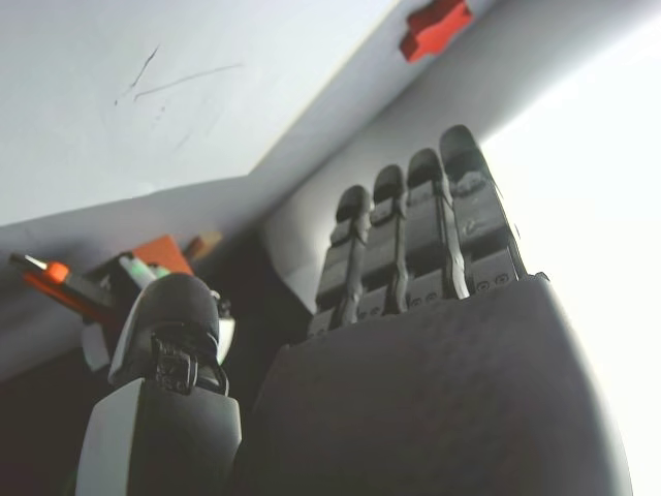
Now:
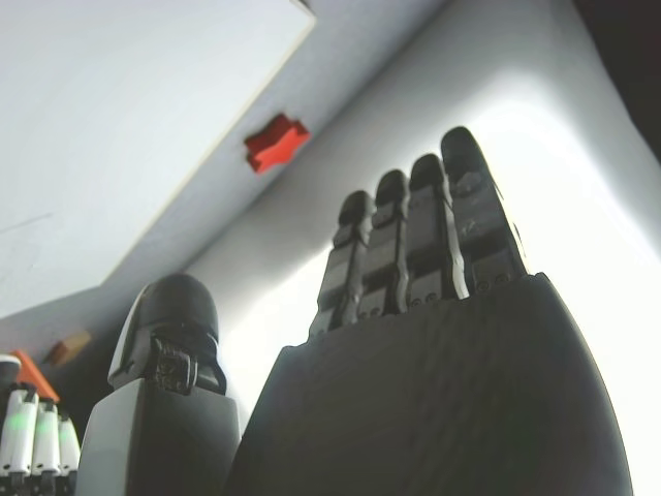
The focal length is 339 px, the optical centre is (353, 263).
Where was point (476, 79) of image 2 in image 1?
out of view
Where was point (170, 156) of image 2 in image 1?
[348, 17]
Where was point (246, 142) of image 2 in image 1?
[409, 18]
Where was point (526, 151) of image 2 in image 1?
out of view
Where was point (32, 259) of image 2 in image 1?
[210, 124]
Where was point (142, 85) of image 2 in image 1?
out of view
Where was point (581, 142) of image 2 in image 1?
out of view
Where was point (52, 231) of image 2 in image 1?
[233, 92]
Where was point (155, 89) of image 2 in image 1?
out of view
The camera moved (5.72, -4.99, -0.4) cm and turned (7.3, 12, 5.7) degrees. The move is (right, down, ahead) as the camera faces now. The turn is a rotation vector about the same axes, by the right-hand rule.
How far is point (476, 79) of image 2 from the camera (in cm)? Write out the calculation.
In image 1: out of view, so can't triangulate
Estimated depth ≈ 32.2 cm
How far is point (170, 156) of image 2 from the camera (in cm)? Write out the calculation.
In image 1: (348, 17)
Lens distortion: small
With the camera's turn undone = (348, 17) rotated by (-7.3, -12, -5.7) degrees = (257, 76)
Shift in x = 257 − 170 = 87 px
Pixels from centre = 257 − 353 = -96 px
Depth = (focal length × move right − pixels from centre × move ahead) / shift = (339 × 5.72 − (-96) × (-0.4)) / 87 = (1939.08 − 38.4) / 87 = 1900.68 / 87 = 21.8 cm
